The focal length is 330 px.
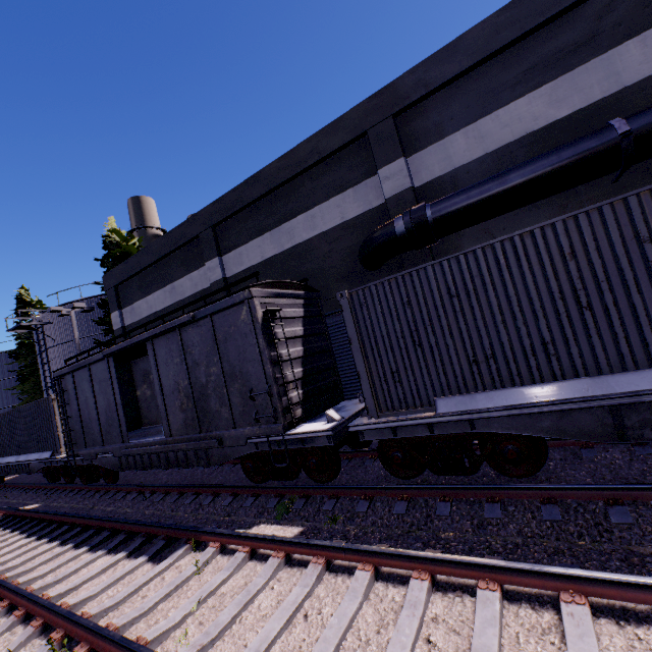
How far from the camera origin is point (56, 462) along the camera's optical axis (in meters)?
14.1

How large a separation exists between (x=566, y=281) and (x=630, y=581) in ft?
11.9

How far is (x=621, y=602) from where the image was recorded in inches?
124

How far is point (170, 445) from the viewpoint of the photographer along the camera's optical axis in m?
9.14

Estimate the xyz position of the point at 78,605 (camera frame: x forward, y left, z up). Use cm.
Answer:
(524, 397, -450)

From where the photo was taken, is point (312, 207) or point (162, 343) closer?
point (162, 343)

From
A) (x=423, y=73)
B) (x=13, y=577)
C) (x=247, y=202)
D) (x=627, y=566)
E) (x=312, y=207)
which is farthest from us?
(x=247, y=202)

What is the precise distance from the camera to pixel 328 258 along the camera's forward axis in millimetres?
12297

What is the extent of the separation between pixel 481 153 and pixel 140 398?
1677 cm

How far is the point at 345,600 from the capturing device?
12.9 ft

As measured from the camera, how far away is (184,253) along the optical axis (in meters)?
16.5

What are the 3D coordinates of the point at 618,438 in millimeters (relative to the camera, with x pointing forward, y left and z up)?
(4574, -4110, -1580)

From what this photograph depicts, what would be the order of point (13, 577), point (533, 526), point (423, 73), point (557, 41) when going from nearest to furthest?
point (533, 526) < point (13, 577) < point (557, 41) < point (423, 73)

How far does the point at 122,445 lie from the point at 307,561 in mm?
8575

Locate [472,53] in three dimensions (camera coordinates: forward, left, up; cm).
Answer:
(928, -416, 776)

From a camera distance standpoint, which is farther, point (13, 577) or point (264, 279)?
point (264, 279)

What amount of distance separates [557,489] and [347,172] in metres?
10.8

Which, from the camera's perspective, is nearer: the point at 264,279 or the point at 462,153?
the point at 462,153

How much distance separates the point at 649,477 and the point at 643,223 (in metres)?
3.77

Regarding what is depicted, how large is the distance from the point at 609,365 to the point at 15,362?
46.0 meters

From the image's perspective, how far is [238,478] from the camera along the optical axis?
9.79 m

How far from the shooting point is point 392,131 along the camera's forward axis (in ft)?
34.8

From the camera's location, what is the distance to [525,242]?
16.8ft
